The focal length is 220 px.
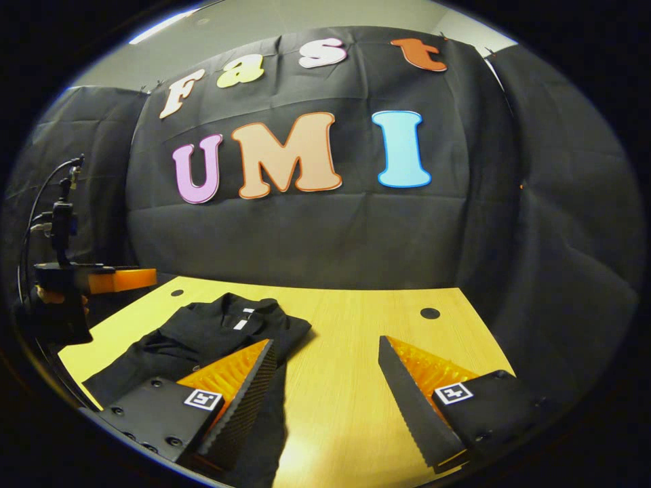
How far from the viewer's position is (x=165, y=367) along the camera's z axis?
303 mm

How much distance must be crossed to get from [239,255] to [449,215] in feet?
2.467

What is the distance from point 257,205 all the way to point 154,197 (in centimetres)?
59.5

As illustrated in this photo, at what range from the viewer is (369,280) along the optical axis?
0.724 m

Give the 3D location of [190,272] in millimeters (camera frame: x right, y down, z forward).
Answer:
(-609, 132, 867)

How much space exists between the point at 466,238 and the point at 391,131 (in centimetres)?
46.0

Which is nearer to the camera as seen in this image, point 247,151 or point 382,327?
point 382,327

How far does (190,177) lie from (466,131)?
3.421 ft

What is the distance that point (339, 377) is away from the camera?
1.127 feet

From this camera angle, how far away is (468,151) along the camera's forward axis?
1.846ft

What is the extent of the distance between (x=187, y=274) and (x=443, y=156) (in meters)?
1.136

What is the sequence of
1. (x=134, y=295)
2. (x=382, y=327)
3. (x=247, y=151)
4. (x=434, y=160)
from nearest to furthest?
(x=382, y=327)
(x=434, y=160)
(x=247, y=151)
(x=134, y=295)

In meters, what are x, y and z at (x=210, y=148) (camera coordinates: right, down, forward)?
(-0.440, -0.437, 0.719)

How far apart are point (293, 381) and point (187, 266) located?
2.604 ft

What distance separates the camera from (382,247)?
69.2 cm

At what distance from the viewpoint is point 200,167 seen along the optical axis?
29.37 inches

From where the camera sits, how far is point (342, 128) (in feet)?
2.058

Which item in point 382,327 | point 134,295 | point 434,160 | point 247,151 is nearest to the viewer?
point 382,327

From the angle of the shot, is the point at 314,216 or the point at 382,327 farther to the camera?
the point at 314,216

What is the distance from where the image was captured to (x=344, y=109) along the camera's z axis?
609 mm

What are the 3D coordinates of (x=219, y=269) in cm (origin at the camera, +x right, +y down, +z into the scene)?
(-43.1, 10.8, 83.1)

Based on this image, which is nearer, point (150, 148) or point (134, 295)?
point (150, 148)

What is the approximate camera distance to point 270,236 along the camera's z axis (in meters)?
0.758
